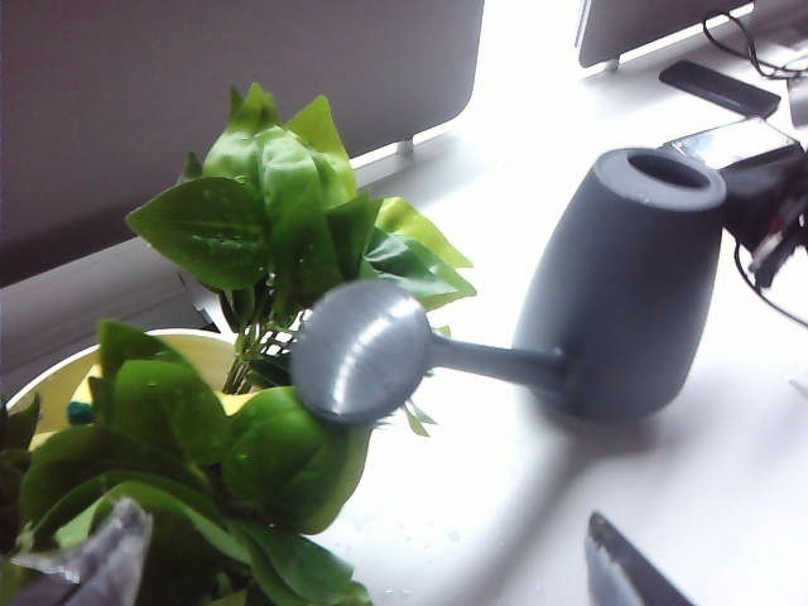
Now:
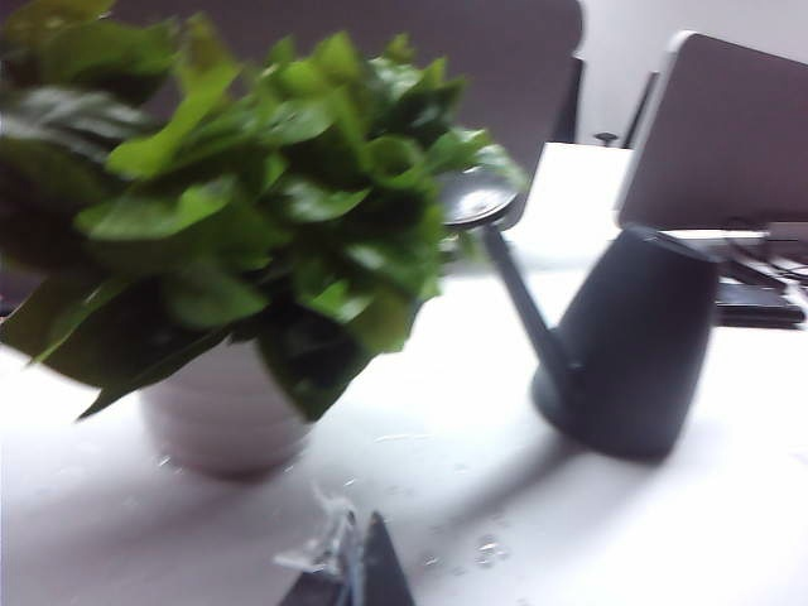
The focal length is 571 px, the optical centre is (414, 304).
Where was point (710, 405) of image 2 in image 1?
[704, 334]
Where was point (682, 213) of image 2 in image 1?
[656, 20]
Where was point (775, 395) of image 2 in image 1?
[772, 292]
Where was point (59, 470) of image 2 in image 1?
out of view
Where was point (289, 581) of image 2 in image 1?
out of view
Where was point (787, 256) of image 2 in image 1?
[774, 39]
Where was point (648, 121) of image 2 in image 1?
out of view
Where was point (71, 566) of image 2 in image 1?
out of view
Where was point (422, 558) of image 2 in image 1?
out of view
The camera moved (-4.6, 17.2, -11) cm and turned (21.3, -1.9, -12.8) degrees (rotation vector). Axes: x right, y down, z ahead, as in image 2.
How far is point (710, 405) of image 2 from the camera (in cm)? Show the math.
Match in image 1: (704, 334)
Lens distortion: small
Without the rotation = (704, 334) rotated by (-21.3, 1.9, 12.8) degrees = (724, 642)
Disparity in y = 642 - 405 = 237 px
Pixels from centre = 642 - 304 = 338 px
Depth = (focal length · move down - pixels from centre · move ahead) / disparity = (571 · 17.2 - 338 · (-11)) / 237 = (9821.2 - (-3718)) / 237 = 13539.2 / 237 = 57.1 cm
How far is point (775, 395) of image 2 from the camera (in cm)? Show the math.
Match in image 1: (772, 292)
Lens distortion: small
Without the rotation = (772, 292) rotated by (-21.3, 1.9, 12.8) degrees = (802, 609)
Disparity in y = 609 - 395 = 214 px
Pixels from centre = 609 - 304 = 305 px
Depth = (focal length · move down - pixels from centre · move ahead) / disparity = (571 · 17.2 - 305 · (-11)) / 214 = (9821.2 - (-3355)) / 214 = 13176.2 / 214 = 61.6 cm
